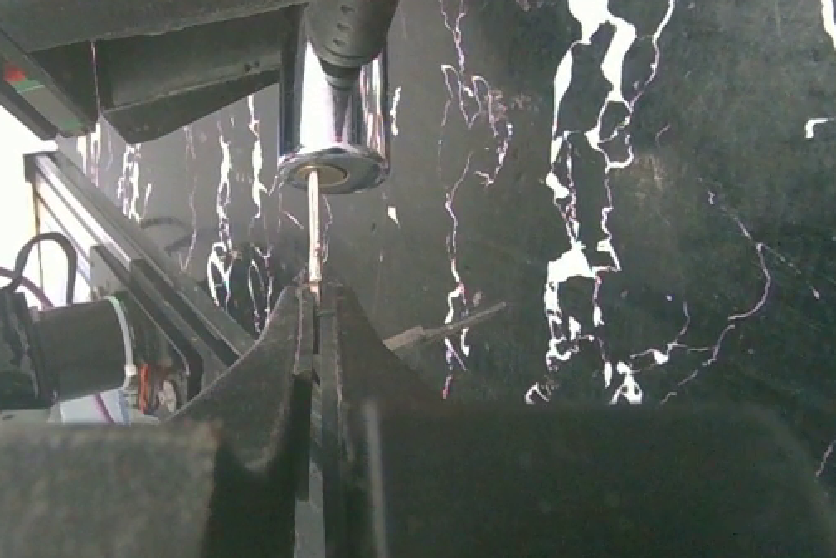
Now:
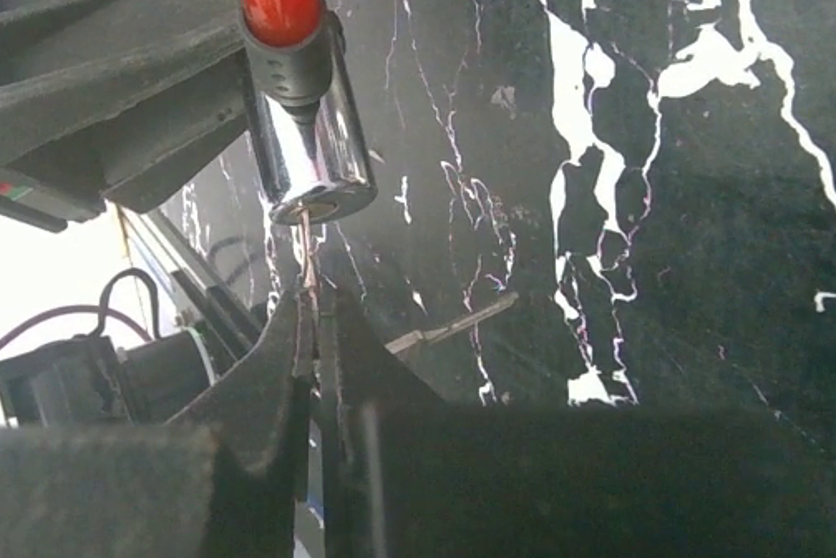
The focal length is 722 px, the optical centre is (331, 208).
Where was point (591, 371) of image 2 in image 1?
[574, 247]
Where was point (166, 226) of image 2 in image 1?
[94, 193]
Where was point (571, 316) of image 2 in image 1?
[561, 195]
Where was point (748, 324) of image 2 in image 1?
[740, 165]
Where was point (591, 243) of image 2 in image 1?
[591, 117]
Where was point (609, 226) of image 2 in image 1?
[612, 97]
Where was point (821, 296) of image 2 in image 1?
[812, 123]
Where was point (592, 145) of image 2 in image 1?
[606, 22]
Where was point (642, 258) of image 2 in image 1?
[643, 121]
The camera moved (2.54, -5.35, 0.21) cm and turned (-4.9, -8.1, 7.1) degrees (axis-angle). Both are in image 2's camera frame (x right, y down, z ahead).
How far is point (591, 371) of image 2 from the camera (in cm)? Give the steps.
Same point in image 1: (574, 247)
Lens distortion: small
Without the rotation = (574, 247) rotated by (4.9, 8.1, -7.1) degrees = (693, 147)
Parallax in y = 147 - 371 = -224 px
Pixels from centre = 147 - 208 = -61 px
Depth = (focal length * move down - pixels from centre * move ahead) / parallax = (722 * (-5.35) - (-61) * 0.21) / (-224) = (-3862.7 - (-12.81)) / (-224) = -3849.89 / (-224) = 17.2 cm
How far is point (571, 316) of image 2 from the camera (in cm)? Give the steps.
Same point in image 1: (561, 195)
Lens distortion: small
Without the rotation = (561, 195) rotated by (4.9, 8.1, -7.1) degrees = (674, 94)
Parallax in y = 94 - 316 = -222 px
Pixels from centre = 94 - 208 = -114 px
Depth = (focal length * move down - pixels from centre * move ahead) / parallax = (722 * (-5.35) - (-114) * 0.21) / (-222) = (-3862.7 - (-23.94)) / (-222) = -3838.76 / (-222) = 17.3 cm
